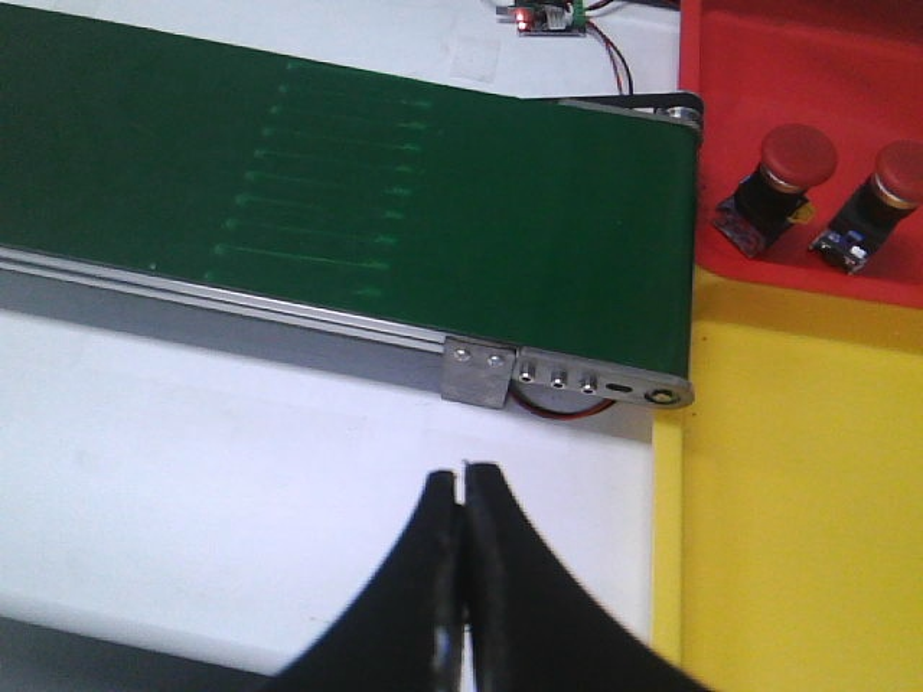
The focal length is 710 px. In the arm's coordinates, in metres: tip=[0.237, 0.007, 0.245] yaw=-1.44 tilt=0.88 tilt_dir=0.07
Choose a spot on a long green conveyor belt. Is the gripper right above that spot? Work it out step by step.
Long green conveyor belt: pixel (385, 208)
Where the gripper would land: (440, 659)
Gap right in the picture: about -0.027 m
Gap up in the picture: about 0.194 m
Picture right, in the arm's axes = (cos(yaw), sin(yaw)) = (cos(-1.44), sin(-1.44)) = (0.130, -0.991)
Picture up, in the arm's axes = (-sin(yaw), cos(yaw)) = (0.991, 0.130)
Move = gap right * picture right + gap up * picture up = -0.027 * (0.130, -0.991) + 0.194 * (0.991, 0.130) = (0.189, 0.052) m
Goal = tip + move = (0.237, 0.007) + (0.189, 0.052) = (0.426, 0.059) m
Distance to move = sqrt(0.189^2 + 0.052^2) = 0.196 m
Lined up (within 0.02 m)? 0.196 >= 0.02, so no
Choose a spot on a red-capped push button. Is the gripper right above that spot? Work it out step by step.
Red-capped push button: pixel (799, 154)
Where the gripper would land: (440, 659)
Gap right in the picture: about 0.182 m
Gap up in the picture: about 0.224 m
Picture right, in the arm's axes = (cos(yaw), sin(yaw)) = (cos(-1.44), sin(-1.44)) = (0.130, -0.991)
Picture up, in the arm's axes = (-sin(yaw), cos(yaw)) = (0.991, 0.130)
Move = gap right * picture right + gap up * picture up = 0.182 * (0.130, -0.991) + 0.224 * (0.991, 0.130) = (0.246, -0.151) m
Goal = tip + move = (0.237, 0.007) + (0.246, -0.151) = (0.483, -0.144) m
Distance to move = sqrt(0.246^2 + (-0.151)^2) = 0.289 m
Lined up (within 0.02 m)? 0.289 >= 0.02, so no
